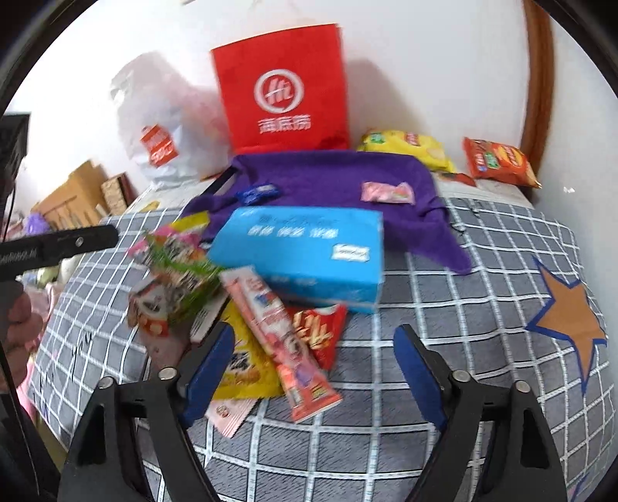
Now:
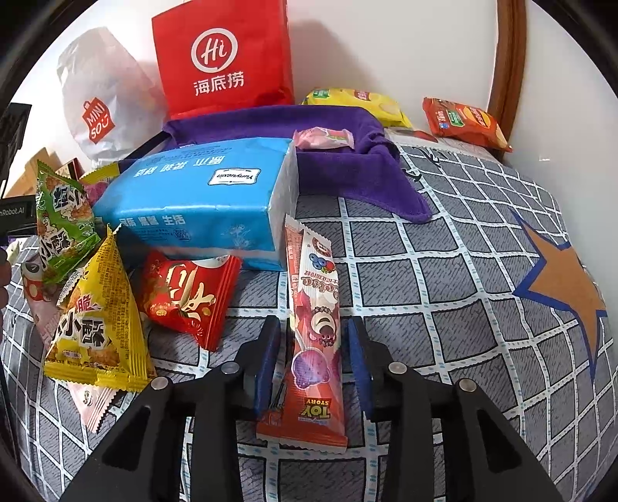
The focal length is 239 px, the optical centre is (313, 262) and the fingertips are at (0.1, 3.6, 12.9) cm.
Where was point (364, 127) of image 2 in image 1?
[420, 185]
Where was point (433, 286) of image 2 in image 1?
[470, 324]
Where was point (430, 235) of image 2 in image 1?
[470, 285]
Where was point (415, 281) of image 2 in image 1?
[459, 321]
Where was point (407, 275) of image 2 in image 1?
[454, 316]
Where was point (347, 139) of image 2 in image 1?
[408, 196]
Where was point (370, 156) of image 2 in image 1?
[431, 224]
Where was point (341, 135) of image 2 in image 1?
[403, 192]
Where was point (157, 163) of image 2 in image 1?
[269, 223]
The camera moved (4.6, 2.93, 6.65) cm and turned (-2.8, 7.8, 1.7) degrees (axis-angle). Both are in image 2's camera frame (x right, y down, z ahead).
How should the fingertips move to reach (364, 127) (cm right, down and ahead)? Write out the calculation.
Same point in image 1: (420, 185)
Lens distortion: too large to triangulate
Depth by eye ≈ 24.6 cm
Right of the camera ≈ 6.0 cm
Down from the camera ≈ -16.1 cm
From the fingertips = (right, down, depth) - fingertips = (6.0, -16.1, 24.6) - (0.1, 3.6, 12.9) = (5.9, -19.7, 11.7) cm
Between the fingers? no
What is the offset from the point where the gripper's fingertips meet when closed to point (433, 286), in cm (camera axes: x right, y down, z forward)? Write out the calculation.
Same point in image 1: (470, 324)
Lens distortion: too large to triangulate
Depth by eye ≈ 13.7 cm
Right of the camera ≈ 7.6 cm
Down from the camera ≈ 1.5 cm
From the fingertips = (right, down, depth) - fingertips = (7.6, 1.5, 13.7) - (0.1, 3.6, 12.9) = (7.5, -2.1, 0.8) cm
Between the fingers? no
